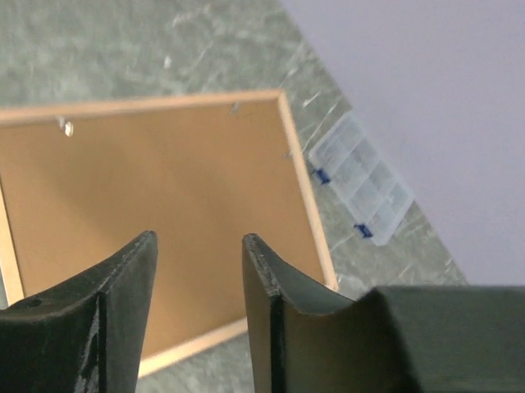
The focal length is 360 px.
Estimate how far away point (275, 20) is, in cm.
62.4
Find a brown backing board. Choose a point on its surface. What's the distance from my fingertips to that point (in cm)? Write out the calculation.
Where the fingertips would meet: pixel (199, 239), depth ≈ 14.9 cm
Brown backing board: pixel (181, 167), depth ≈ 49.1 cm
Forward = object depth − fingertip depth = 49.1 − 14.9 = 34.2 cm
Right of the fingertips ≈ -3.8 cm
Down from the fingertips ≈ -5.7 cm
Distance = √(forward² + right² + down²) = √(34.2² + (-3.8)² + (-5.7)²) = 34.9 cm
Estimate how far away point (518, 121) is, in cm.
49.9
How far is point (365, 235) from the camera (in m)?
0.584
